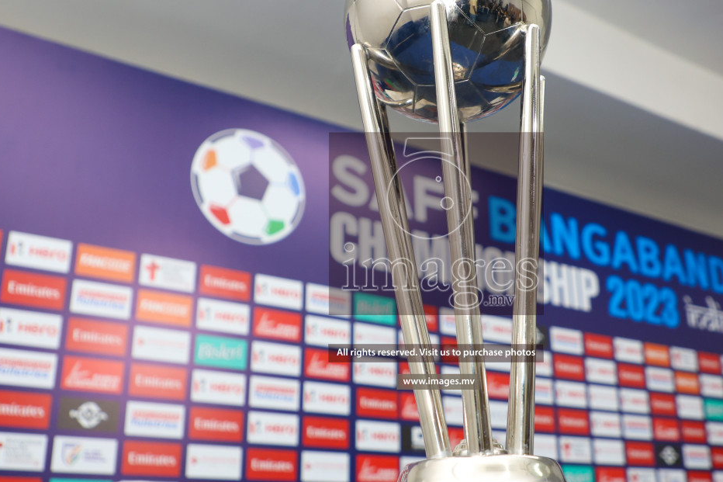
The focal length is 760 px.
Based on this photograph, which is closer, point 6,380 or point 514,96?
point 514,96

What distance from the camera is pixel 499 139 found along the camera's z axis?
280 cm

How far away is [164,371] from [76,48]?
3.21 ft

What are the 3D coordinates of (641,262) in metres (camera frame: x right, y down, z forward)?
(1.23, 0.09, 3.21)

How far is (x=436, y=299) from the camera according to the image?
2547 mm

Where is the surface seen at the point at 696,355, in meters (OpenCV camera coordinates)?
(1.46, 0.50, 3.16)

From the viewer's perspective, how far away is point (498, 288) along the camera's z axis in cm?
271

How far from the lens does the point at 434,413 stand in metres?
0.62

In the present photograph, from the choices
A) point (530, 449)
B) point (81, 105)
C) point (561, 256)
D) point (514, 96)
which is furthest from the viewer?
point (561, 256)

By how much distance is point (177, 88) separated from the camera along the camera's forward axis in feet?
7.98

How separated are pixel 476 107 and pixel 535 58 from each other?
0.08 meters

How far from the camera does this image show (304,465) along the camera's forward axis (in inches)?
87.5

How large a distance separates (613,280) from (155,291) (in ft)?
6.08

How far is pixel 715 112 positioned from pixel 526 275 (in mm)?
2536

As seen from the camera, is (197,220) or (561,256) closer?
(197,220)

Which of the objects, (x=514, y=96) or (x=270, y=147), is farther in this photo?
(x=270, y=147)

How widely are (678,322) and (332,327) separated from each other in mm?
1670

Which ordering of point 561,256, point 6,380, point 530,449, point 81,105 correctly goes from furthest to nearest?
point 561,256 → point 81,105 → point 6,380 → point 530,449

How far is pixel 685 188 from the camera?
10.2ft

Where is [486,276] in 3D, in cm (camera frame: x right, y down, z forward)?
(46, 13, 275)

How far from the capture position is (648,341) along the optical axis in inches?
120

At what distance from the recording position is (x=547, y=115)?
256cm

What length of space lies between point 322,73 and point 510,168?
903 millimetres
